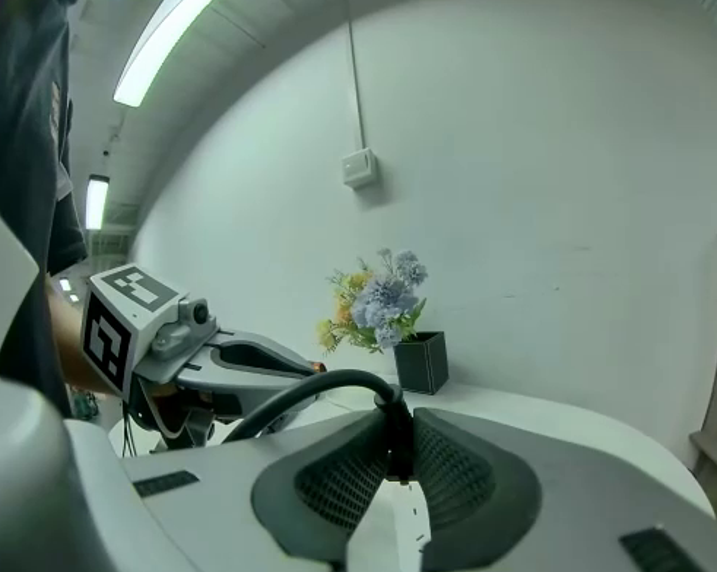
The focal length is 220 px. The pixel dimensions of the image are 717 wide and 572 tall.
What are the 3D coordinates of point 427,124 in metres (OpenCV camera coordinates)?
(0.175, -0.460, 0.527)

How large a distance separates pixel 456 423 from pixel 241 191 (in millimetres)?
1144

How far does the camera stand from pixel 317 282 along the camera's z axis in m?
0.719

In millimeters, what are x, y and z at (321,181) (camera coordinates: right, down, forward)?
(-127, -344, 705)

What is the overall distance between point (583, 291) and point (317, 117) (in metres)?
0.999

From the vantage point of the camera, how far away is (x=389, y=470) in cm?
9.8

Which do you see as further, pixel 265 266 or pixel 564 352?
pixel 265 266

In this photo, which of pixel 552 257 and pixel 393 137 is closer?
pixel 552 257

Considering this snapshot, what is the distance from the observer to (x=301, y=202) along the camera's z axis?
75.0 centimetres

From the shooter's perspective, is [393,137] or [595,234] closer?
[595,234]

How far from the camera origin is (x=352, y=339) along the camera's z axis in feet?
1.549

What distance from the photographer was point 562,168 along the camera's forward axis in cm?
36.1

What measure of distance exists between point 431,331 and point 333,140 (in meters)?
0.682

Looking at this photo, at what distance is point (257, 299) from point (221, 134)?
1.031m

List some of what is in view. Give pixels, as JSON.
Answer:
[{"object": "cord", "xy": [395, 437]}]

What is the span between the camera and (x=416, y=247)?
55.6cm

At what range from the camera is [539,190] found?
0.396m

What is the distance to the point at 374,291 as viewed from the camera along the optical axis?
0.372 m
